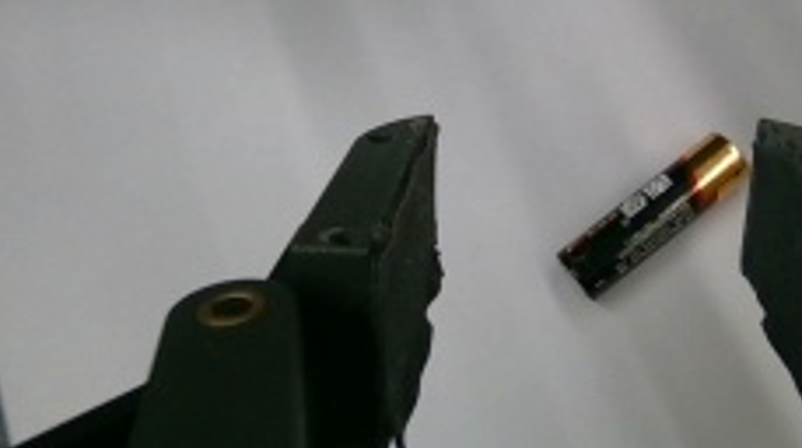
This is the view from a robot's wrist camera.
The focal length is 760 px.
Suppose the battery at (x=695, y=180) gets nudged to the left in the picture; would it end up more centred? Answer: yes
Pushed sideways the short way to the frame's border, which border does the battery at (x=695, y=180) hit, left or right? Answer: right
